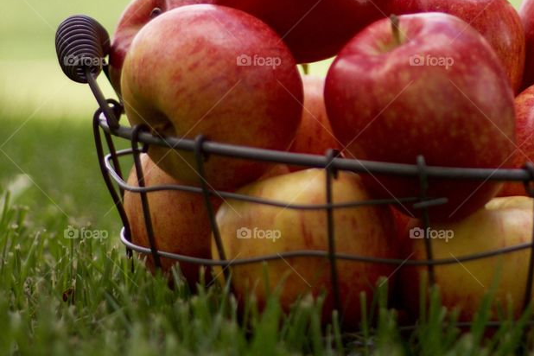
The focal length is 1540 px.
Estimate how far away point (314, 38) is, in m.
0.65
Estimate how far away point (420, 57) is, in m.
0.58
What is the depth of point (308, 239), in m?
0.59
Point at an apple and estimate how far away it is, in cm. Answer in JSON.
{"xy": [422, 107], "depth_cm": 57.3}
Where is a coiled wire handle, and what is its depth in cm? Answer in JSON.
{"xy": [82, 47], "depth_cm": 64.9}
